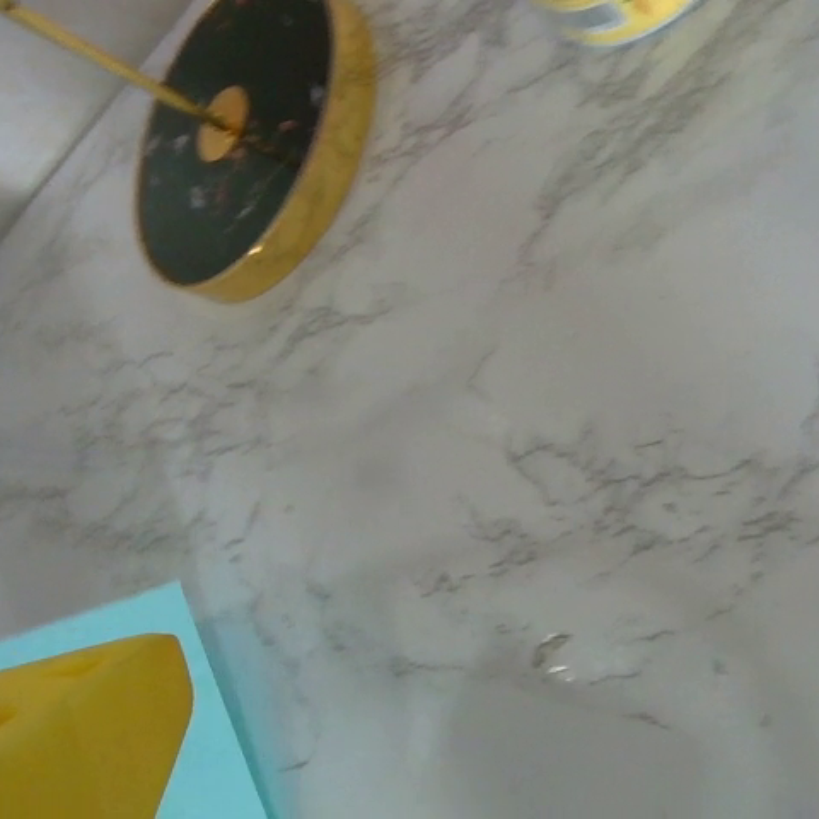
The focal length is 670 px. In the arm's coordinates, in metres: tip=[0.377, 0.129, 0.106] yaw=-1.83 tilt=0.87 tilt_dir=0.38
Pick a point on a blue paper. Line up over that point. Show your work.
Blue paper: pixel (210, 785)
Going straight down, the gripper lands at: (729, 630)
Offset right in the picture ≈ -0.195 m
Offset up in the picture ≈ -0.065 m
Picture right, in the arm's axes = (cos(yaw), sin(yaw)) = (cos(-1.83), sin(-1.83)) = (-0.256, -0.967)
Picture up, in the arm's axes = (-sin(yaw), cos(yaw)) = (0.967, -0.256)
Move = offset right · picture right + offset up · picture up = -0.195 · (-0.256, -0.967) + (-0.065) · (0.967, -0.256) = (-0.013, 0.205) m
Target = tip + move = (0.377, 0.129) + (-0.013, 0.205) = (0.364, 0.334) m
Distance to move = √((-0.013)² + 0.205²) = 0.205 m
Lined up to begin with (within 0.02 m)? 0.205 ≥ 0.02, so no
